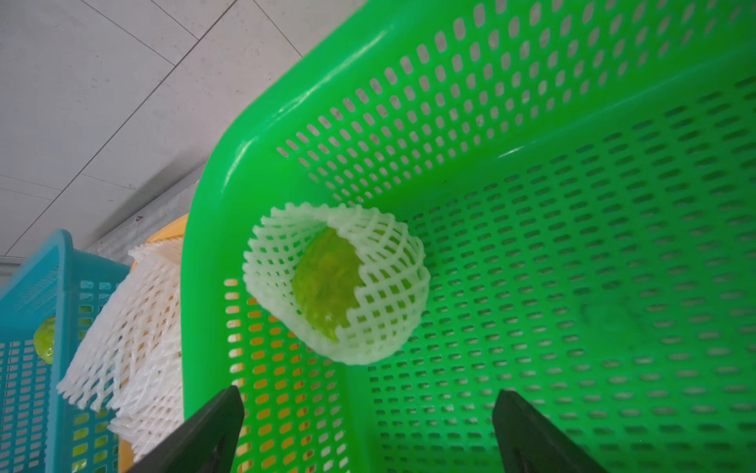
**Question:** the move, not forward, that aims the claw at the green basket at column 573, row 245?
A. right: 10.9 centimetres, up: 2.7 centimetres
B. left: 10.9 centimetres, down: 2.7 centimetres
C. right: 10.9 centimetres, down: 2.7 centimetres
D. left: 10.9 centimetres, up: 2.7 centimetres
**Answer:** A. right: 10.9 centimetres, up: 2.7 centimetres

